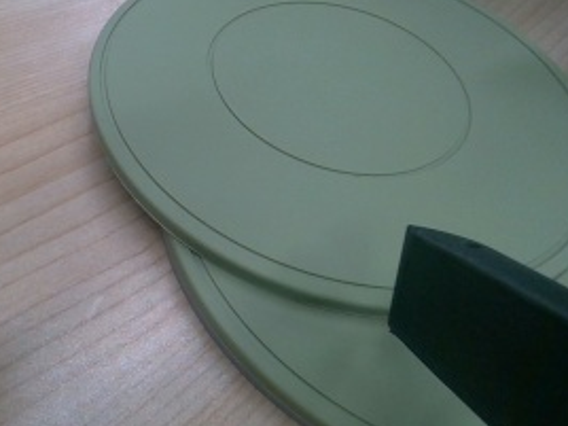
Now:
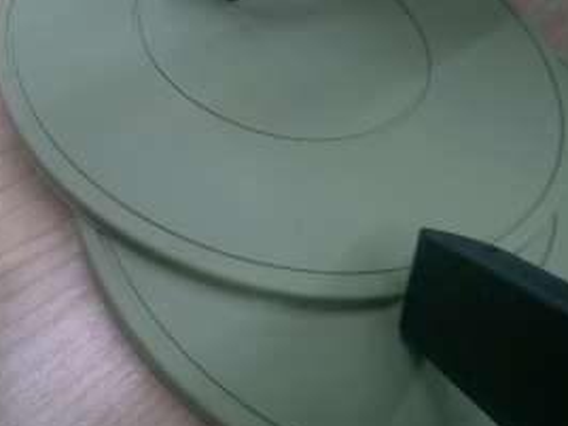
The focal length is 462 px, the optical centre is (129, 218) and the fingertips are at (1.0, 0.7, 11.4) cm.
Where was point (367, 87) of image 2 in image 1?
[414, 127]
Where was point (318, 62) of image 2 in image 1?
[369, 105]
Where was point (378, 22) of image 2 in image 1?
[420, 69]
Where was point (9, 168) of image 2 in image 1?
[106, 196]
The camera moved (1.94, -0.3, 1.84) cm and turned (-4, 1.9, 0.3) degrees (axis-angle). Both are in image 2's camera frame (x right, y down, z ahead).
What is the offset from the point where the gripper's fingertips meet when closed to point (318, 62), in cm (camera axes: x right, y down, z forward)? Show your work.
In image 1: (369, 105)
Lens distortion: small
Without the rotation = (369, 105) rotated by (4, -1.9, -0.3) degrees = (354, 71)
Parallax in x = 354 − 318 = 36 px
Pixels from centre = 354 − 129 = 225 px
Depth = (focal length × move right − pixels from centre × move ahead) ÷ parallax = (462 × 1.94 − 225 × 1.84) ÷ 36 = (896.28 − 414) ÷ 36 = 482.28 ÷ 36 = 13.4 cm
Right of the camera = (x − centre x) × depth ÷ focal length = (318 − 129) × 13.4 ÷ 462 = 5.5 cm
Down from the camera = (y − centre y) × depth ÷ focal length = (62 − 218) × 13.4 ÷ 462 = -4.5 cm
Offset = (right, down, depth) − fingertips = (5.5, -4.5, 13.4) − (1.0, 0.7, 11.4) = (4.5, -5.2, 2.0) cm
Between the fingers? no
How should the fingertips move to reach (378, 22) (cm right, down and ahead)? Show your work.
In image 1: (420, 69)
Lens distortion: small
Without the rotation = (420, 69) rotated by (4, -1.9, -0.3) degrees = (405, 34)
Parallax in x = 405 − 378 = 27 px
Pixels from centre = 405 − 129 = 276 px
Depth = (focal length × move right − pixels from centre × move ahead) ÷ parallax = (462 × 1.94 − 276 × 1.84) ÷ 27 = (896.28 − 507.84) ÷ 27 = 388.44 ÷ 27 = 14.4 cm
Right of the camera = (x − centre x) × depth ÷ focal length = (378 − 129) × 14.4 ÷ 462 = 7.8 cm
Down from the camera = (y − centre y) × depth ÷ focal length = (22 − 218) × 14.4 ÷ 462 = -6.1 cm
Offset = (right, down, depth) − fingertips = (7.8, -6.1, 14.4) − (1.0, 0.7, 11.4) = (6.8, -6.8, 3.0) cm
Between the fingers? no
